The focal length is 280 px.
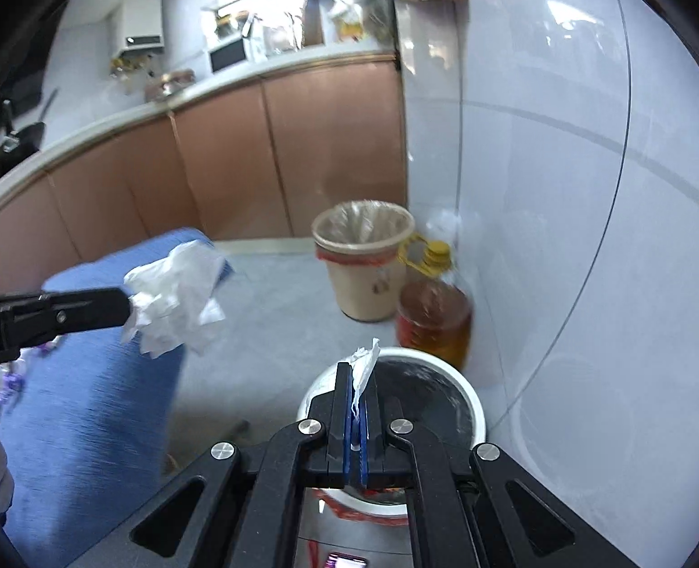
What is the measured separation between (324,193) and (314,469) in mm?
1007

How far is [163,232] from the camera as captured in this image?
0.93m

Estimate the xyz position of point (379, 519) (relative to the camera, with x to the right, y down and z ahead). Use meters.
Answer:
(0.035, 0.283, 0.246)

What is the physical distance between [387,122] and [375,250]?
470mm

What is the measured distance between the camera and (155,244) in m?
0.36

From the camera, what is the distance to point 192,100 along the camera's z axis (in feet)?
2.58

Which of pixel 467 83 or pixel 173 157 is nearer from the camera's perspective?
pixel 467 83

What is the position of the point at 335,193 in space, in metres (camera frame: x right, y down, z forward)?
(-0.051, -0.329, 0.984)

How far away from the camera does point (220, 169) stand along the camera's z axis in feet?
3.21

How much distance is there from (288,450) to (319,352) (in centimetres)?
72.4

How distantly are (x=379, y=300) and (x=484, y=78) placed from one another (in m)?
0.61

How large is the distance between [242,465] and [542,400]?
0.848ft

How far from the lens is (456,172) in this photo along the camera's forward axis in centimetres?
67.4

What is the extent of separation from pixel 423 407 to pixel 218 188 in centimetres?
109.6

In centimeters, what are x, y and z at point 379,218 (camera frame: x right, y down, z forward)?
(9.2, -20.1, 83.4)

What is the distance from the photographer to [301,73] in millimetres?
710

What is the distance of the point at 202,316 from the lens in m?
0.13

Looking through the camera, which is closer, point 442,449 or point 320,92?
point 442,449

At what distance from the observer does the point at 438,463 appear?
0.192 feet

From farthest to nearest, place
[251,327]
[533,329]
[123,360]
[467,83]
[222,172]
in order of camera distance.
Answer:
[222,172] → [251,327] → [467,83] → [533,329] → [123,360]

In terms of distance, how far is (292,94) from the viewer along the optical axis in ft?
2.50

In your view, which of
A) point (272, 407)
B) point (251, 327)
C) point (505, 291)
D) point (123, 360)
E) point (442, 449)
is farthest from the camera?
point (251, 327)

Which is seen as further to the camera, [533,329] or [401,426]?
[533,329]
